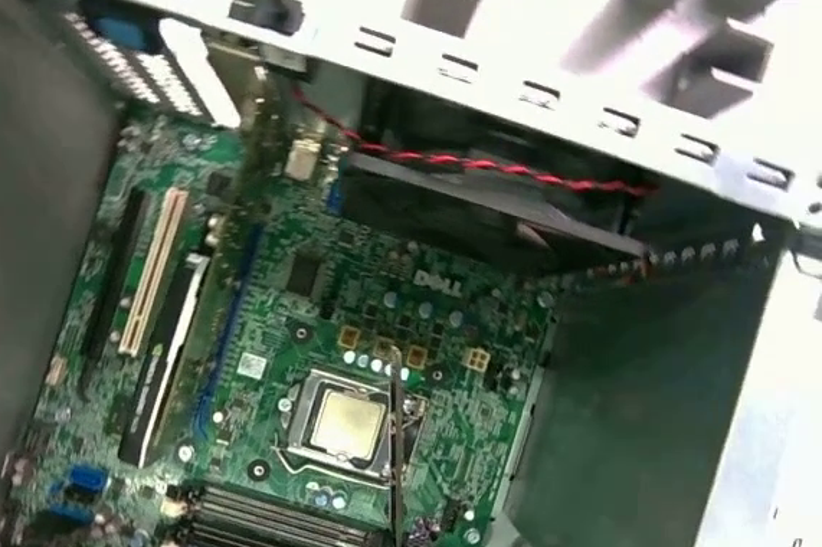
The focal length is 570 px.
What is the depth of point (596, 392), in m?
0.251
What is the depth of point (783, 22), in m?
0.325
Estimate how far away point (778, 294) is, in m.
0.164
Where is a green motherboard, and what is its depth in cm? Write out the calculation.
Pixel: (238, 315)
Endpoints: (66, 311), (511, 449)
Size in pixels = √((511 - 66)² + (449 - 311)²) = 466 px
Physical size ≈ 24.4 cm
Depth = focal length · physical size / size in pixels = 570 · 24.4 / 466 = 29.8 cm
